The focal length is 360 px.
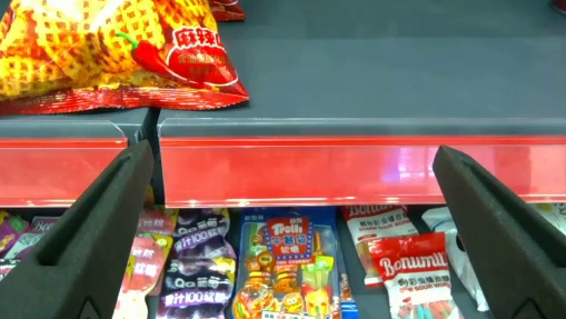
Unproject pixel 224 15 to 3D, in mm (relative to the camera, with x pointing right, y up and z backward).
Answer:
(-57, 139, -349)

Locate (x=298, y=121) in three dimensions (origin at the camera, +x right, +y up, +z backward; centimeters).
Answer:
(1.0, 2.5, -24.1)

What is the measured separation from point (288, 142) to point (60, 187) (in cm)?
17.0

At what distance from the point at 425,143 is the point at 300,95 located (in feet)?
0.300

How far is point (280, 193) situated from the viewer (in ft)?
0.877

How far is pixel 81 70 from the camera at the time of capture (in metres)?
0.239

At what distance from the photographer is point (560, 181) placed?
0.875ft

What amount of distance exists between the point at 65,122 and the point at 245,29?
168mm

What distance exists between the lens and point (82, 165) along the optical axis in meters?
0.249

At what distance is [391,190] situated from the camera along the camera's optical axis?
0.269 meters

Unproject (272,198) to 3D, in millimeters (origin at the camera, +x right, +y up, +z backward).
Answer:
(-8, -29, -267)

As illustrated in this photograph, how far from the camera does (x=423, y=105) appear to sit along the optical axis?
25.5 centimetres

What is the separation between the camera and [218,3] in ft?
1.129

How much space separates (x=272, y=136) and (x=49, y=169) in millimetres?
161

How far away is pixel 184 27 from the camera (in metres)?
0.233

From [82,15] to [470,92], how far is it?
0.267 meters

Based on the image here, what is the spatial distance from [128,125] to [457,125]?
8.58 inches

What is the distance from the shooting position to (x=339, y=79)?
0.272 m
